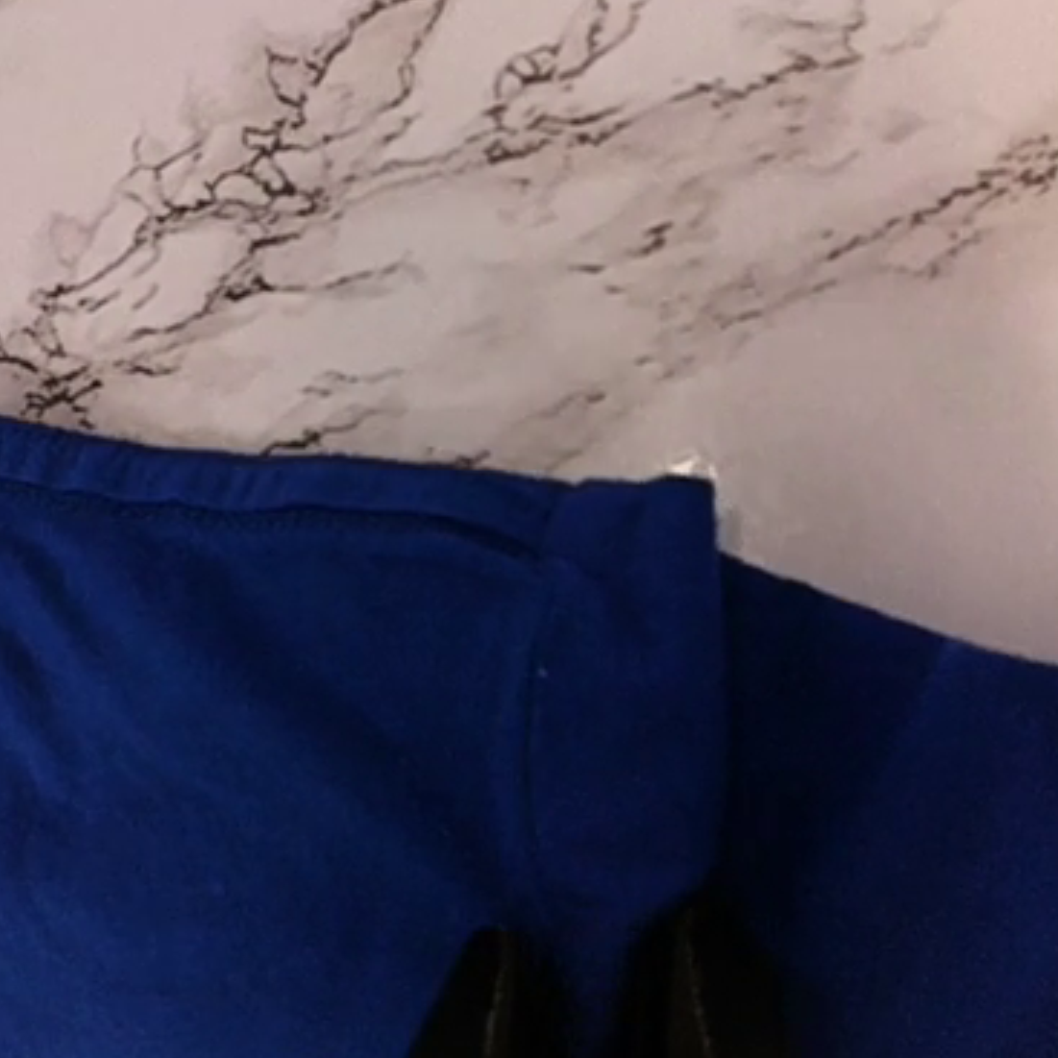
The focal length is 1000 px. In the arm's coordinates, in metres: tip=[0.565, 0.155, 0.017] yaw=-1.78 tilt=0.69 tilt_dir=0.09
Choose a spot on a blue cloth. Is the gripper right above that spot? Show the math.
Blue cloth: at (116, 774)
Going straight down, the gripper lands at: (581, 966)
Gap right in the picture ~ -0.059 m
Gap up in the picture ~ 0.017 m
Picture right, in the arm's axes = (cos(yaw), sin(yaw)) = (cos(-1.78), sin(-1.78)) = (-0.208, -0.978)
Picture up, in the arm's axes = (-sin(yaw), cos(yaw)) = (0.978, -0.208)
Move = gap right * picture right + gap up * picture up = -0.059 * (-0.208, -0.978) + 0.017 * (0.978, -0.208) = (0.029, 0.054) m
New position = tip + move = (0.565, 0.155) + (0.029, 0.054) = (0.594, 0.209) m
Distance to move = sqrt(0.029**2 + 0.054**2) = 0.061 m
Lined up (within 0.02 m)? 0.061 >= 0.02, so no
